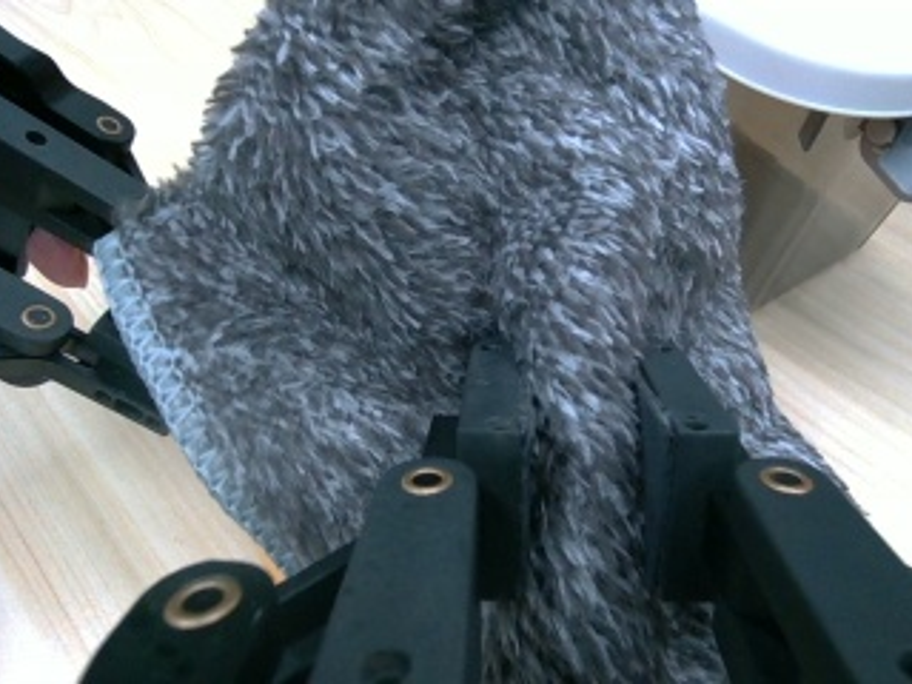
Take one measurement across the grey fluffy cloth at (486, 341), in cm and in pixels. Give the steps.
Actual size ≈ 10.1 cm
Edges: (126, 341), (753, 341)
Size in the image = 753 − 126 = 627 px
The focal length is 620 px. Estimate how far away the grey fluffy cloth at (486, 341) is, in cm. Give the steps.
Depth = focal length × actual size / size in the image = 620 × 10.1 / 627 = 10.0 cm
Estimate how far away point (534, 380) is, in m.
0.081
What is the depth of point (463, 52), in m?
0.094
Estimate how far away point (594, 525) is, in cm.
7.5
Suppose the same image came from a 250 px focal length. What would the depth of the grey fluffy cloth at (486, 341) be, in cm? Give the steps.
Depth = focal length × actual size / size in the image = 250 × 10.1 / 627 = 4.0 cm
